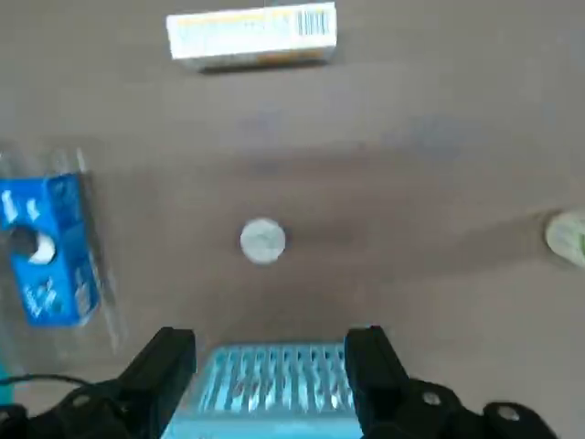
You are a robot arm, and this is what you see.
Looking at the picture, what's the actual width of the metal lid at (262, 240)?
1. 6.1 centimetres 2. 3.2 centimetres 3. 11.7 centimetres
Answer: 1
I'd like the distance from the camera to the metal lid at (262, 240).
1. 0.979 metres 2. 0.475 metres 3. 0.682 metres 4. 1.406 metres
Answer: 2
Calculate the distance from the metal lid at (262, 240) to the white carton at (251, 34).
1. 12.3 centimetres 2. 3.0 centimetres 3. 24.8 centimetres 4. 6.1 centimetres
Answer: 3
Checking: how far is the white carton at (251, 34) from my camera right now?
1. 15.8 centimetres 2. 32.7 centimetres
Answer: 2
